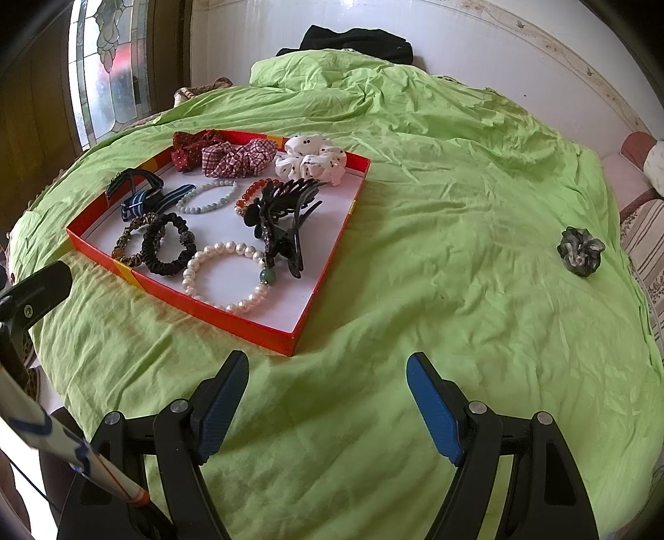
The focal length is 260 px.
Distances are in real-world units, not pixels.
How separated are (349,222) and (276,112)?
37.9 centimetres

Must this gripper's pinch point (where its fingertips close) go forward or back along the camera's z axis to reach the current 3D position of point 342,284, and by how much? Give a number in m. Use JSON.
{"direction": "forward", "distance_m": 0.065}

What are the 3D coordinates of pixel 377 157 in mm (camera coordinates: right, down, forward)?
(79, -206, 364)

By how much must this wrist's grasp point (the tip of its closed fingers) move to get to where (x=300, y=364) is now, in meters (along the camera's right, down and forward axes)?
(-0.017, 0.007, 0.010)

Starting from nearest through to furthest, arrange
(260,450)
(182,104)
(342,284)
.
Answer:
1. (260,450)
2. (342,284)
3. (182,104)

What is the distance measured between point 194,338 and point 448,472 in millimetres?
179

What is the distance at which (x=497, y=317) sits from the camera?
0.641ft

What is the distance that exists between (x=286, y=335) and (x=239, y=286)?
0.208 ft

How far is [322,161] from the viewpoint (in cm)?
23.9

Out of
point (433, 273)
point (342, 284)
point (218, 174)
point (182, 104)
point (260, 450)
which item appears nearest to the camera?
point (260, 450)

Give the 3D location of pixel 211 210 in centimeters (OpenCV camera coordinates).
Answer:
(-11.3, -7.4, 22.2)

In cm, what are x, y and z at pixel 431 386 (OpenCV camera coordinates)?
(3.9, 3.7, 8.4)

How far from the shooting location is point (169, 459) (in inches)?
1.80

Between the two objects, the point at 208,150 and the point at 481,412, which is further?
the point at 208,150

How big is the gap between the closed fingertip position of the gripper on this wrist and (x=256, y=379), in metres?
0.044

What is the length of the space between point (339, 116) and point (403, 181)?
28.2cm

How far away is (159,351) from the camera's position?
132 millimetres

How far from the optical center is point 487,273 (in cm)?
23.4

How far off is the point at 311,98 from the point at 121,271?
20.49 inches

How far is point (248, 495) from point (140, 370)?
0.323 feet

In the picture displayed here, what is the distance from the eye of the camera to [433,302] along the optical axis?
19.4 centimetres

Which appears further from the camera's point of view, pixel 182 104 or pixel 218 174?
pixel 182 104

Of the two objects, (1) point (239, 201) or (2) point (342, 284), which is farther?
(1) point (239, 201)

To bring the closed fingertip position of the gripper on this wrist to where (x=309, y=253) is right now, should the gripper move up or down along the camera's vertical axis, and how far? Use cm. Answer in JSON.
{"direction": "up", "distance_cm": 6.4}

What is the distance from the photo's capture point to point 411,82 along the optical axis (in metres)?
0.437

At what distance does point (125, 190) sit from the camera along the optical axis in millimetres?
214

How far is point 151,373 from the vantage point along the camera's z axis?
122 mm
